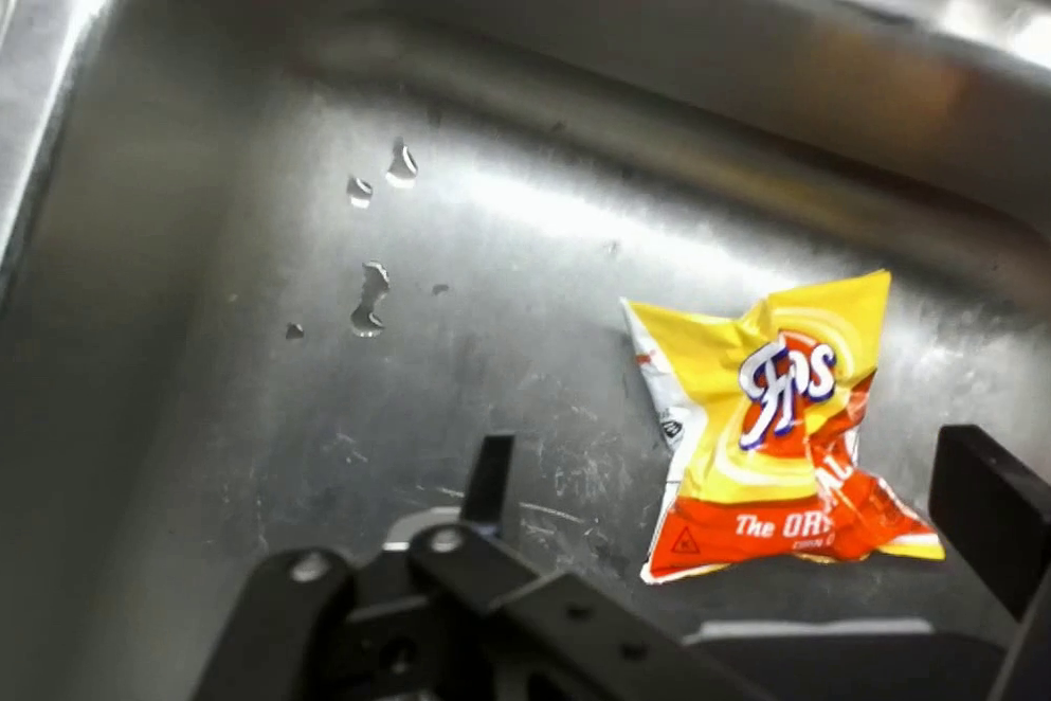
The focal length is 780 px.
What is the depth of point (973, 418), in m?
0.32
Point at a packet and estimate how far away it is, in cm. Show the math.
Location: (759, 379)
Opposite edges: (770, 296), (791, 552)
Size in pixels = sqrt((791 - 770)**2 + (552 - 296)**2) = 257 px
True size ~ 10.6 cm
Distance from the camera = focal length * true size / size in pixels = 780 * 10.6 / 257 = 32.2 cm
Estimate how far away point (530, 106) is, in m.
0.33
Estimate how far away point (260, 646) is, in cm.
9.3
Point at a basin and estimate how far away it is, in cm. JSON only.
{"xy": [185, 409], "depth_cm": 33.5}
